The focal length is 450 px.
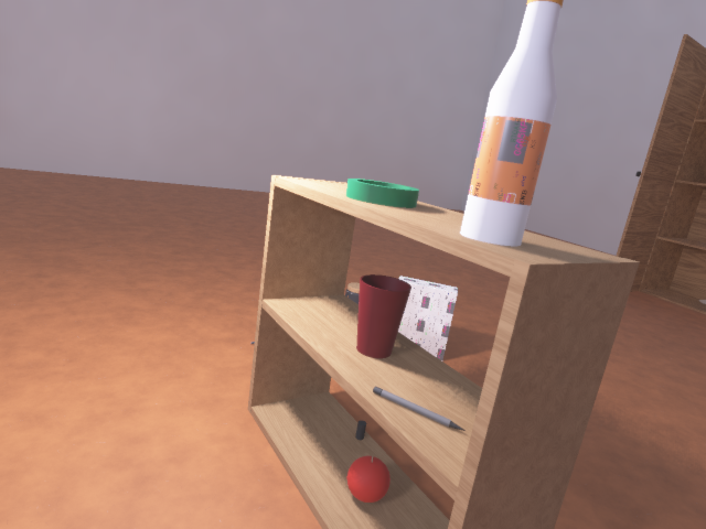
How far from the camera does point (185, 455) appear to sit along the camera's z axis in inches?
29.44

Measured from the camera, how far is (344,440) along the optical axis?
2.709 feet

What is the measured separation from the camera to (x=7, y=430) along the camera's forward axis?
74.3 centimetres

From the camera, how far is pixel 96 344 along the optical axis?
3.459 ft

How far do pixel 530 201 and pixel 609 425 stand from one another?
2.844ft

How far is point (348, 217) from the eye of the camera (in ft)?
2.863

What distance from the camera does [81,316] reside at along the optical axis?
3.869 feet

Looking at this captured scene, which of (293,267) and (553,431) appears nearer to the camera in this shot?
(553,431)

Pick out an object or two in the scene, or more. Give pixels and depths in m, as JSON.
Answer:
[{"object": "cup", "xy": [380, 313], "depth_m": 0.637}, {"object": "bottle", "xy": [515, 133], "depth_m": 0.405}, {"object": "box", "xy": [428, 314], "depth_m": 1.228}]

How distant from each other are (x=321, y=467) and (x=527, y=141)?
1.968 feet

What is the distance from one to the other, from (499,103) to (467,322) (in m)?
1.255

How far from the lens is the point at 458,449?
18.98 inches

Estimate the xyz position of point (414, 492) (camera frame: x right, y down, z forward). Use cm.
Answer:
(9.8, 36.5, 72.5)

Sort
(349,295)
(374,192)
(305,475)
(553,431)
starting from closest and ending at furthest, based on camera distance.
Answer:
(553,431), (374,192), (305,475), (349,295)

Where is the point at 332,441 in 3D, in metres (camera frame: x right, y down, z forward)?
(-0.037, 0.320, 0.817)

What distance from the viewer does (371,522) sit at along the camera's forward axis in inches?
25.67

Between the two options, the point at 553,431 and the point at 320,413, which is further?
the point at 320,413

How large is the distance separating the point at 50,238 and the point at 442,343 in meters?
1.592
